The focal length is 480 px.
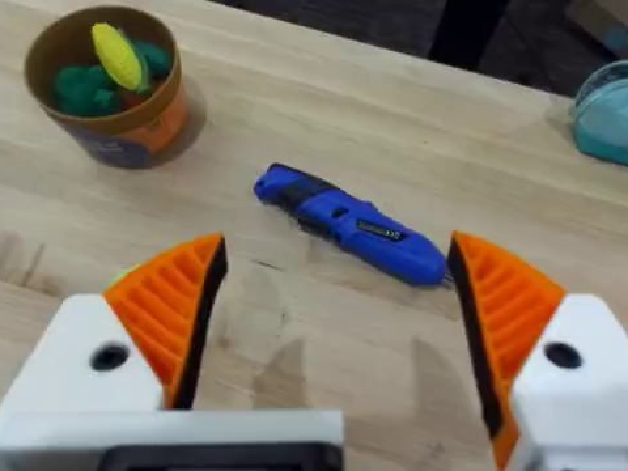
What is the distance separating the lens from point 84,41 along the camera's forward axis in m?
0.48

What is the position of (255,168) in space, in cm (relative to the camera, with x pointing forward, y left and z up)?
(52.5, 6.4, 7.4)

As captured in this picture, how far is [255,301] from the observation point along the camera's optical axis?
0.46 metres

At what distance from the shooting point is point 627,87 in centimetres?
49.4

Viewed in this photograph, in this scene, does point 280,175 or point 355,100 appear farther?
point 355,100

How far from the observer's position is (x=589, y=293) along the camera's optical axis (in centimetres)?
50.6

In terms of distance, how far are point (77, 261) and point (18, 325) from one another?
73 millimetres

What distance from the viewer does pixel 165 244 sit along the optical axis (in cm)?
47.8

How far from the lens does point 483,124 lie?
0.58 meters

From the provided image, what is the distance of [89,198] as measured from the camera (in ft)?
1.61

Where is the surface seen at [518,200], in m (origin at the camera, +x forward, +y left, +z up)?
(0.545, -0.236, 0.040)

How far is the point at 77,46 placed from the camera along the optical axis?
47.5 cm

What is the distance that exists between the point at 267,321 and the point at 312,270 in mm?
68

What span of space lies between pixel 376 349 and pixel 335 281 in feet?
0.25

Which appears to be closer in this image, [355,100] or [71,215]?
[71,215]

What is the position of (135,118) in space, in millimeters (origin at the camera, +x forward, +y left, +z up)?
(434, 161, 106)

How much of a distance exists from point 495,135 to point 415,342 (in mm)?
283

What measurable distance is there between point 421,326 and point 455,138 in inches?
9.43

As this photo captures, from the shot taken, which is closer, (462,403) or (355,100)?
(462,403)

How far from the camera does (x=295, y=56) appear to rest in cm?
59.7

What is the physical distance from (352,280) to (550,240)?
232 mm
